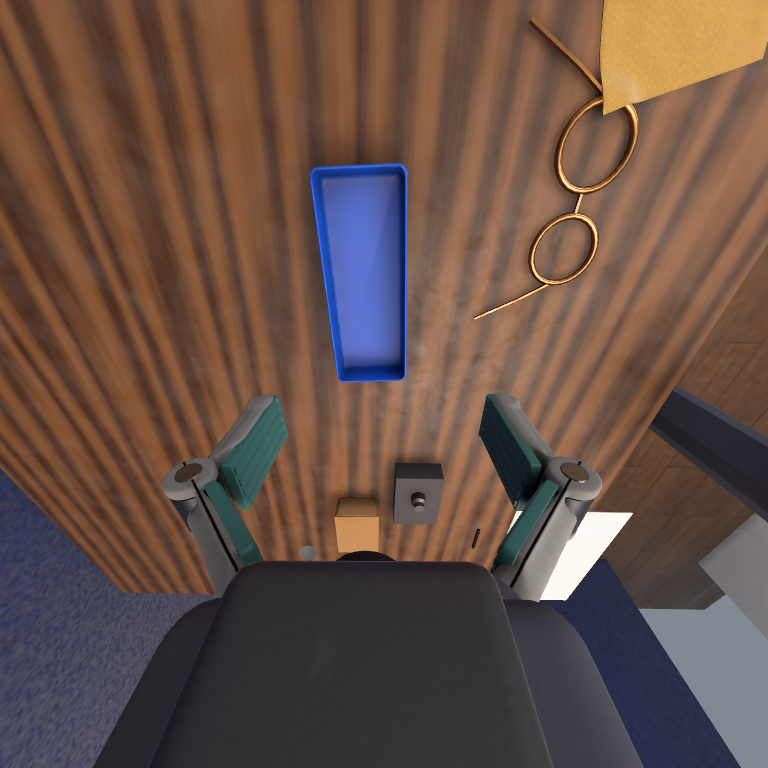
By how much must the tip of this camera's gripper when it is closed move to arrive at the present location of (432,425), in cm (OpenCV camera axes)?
(8.8, 6.0, 36.0)

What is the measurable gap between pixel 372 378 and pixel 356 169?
244 millimetres

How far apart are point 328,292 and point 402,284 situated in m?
0.098

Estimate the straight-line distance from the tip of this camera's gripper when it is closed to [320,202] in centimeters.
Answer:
29.3

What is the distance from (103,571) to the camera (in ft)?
2.520

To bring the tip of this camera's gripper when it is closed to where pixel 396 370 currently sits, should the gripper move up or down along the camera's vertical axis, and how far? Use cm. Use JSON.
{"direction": "up", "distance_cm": 3.5}

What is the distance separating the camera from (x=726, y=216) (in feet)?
1.084

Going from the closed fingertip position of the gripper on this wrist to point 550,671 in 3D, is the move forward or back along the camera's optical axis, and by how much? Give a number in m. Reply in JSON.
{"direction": "back", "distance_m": 0.096}

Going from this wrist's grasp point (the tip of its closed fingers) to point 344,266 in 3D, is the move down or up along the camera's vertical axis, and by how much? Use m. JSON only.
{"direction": "up", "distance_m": 0.167}

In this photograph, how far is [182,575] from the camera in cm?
77.6

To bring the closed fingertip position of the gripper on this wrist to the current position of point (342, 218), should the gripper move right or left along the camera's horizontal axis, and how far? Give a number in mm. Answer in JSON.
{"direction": "left", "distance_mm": 49}

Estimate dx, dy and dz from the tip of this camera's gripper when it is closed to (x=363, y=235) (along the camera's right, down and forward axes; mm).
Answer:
(-24, -198, 205)

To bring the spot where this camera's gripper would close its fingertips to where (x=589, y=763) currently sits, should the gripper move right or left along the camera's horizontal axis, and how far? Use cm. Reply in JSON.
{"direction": "right", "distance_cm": 2.5}

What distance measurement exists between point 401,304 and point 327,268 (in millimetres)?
107

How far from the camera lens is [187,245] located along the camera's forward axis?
1.149ft

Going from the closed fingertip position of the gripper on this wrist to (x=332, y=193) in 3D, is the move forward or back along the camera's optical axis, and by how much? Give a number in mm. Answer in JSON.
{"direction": "forward", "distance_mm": 183}

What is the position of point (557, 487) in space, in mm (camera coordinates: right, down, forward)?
(52, 31, 83)

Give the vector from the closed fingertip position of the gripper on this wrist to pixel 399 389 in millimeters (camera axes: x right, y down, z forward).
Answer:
(26, -6, 322)

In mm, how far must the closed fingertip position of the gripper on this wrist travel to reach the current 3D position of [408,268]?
283

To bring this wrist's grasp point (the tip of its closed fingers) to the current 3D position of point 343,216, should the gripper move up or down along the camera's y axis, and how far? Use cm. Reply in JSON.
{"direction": "up", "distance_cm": 21.5}
